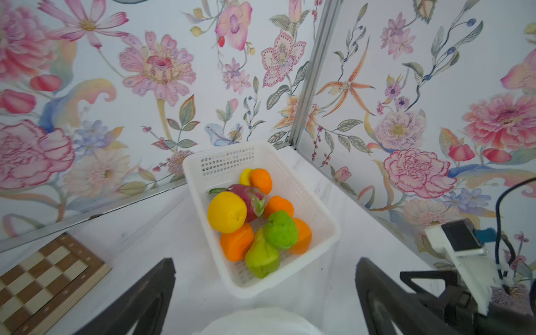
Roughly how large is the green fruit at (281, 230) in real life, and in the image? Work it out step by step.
Actual size ≈ 6.4 cm
Edges: (269, 243), (292, 219)
Size in the image = √((292 − 269)² + (243 − 219)²) = 33 px
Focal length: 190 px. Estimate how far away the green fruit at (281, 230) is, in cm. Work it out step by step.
Depth = focal length × actual size / size in the image = 190 × 6.4 / 33 = 36.8 cm
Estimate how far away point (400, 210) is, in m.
0.581
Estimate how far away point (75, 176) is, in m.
0.425
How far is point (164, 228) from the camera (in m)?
0.454
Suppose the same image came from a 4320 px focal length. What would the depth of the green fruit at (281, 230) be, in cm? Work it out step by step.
Depth = focal length × actual size / size in the image = 4320 × 6.4 / 33 = 837.8 cm
